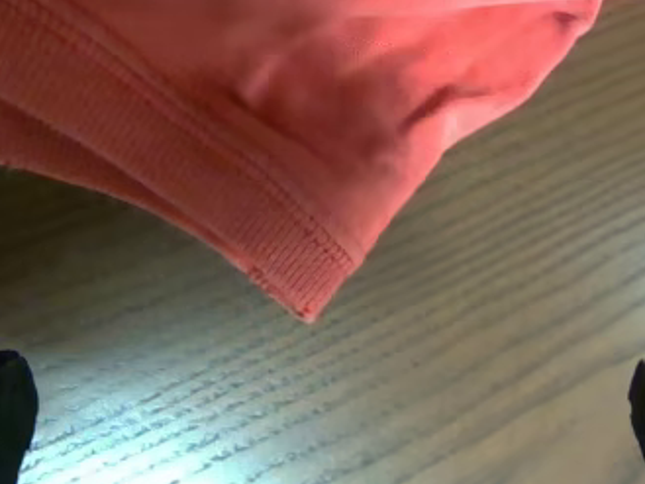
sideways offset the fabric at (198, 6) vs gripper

left: 2.8 centimeters

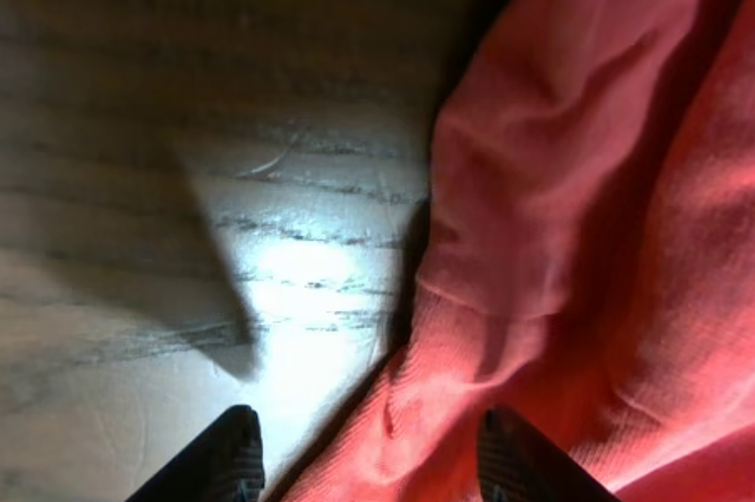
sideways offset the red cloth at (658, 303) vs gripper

right: 5.0 centimeters

